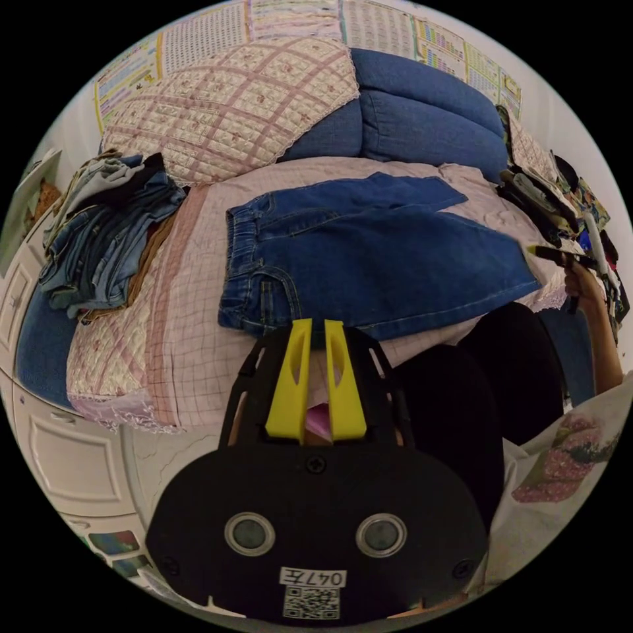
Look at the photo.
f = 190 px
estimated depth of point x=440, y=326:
32 cm.
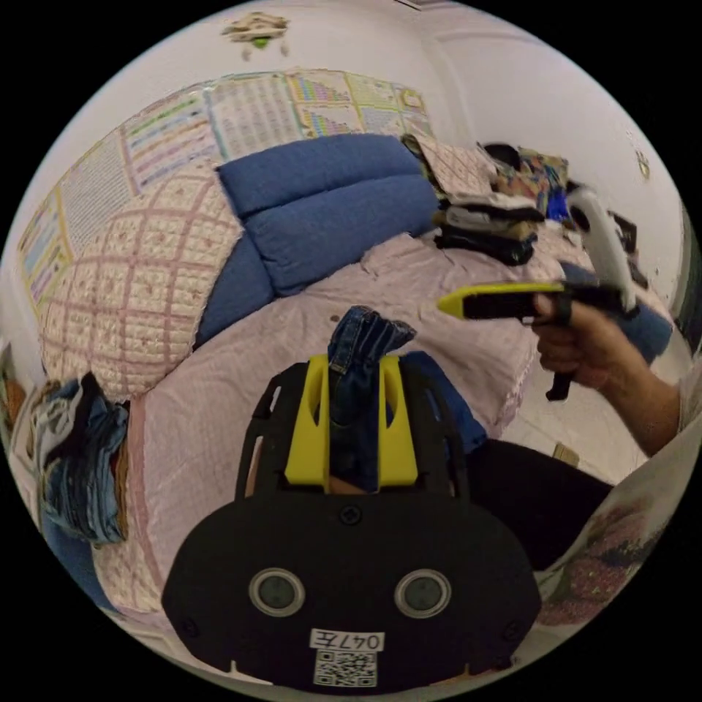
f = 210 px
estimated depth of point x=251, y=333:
82 cm.
